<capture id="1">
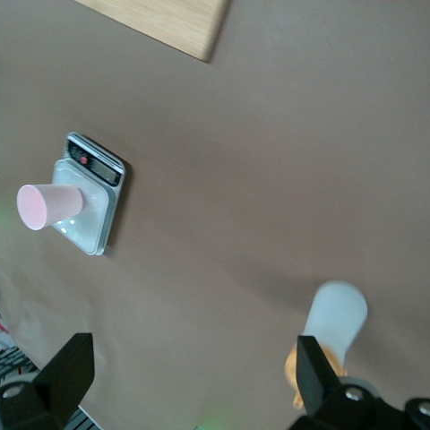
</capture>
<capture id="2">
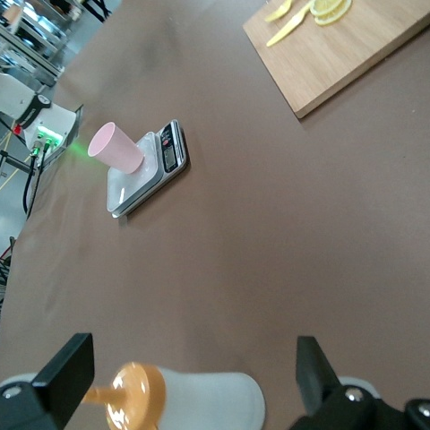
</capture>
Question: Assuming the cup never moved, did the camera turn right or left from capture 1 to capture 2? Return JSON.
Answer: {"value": "left"}

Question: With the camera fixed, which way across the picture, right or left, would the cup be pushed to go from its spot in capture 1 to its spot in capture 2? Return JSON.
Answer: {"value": "right"}

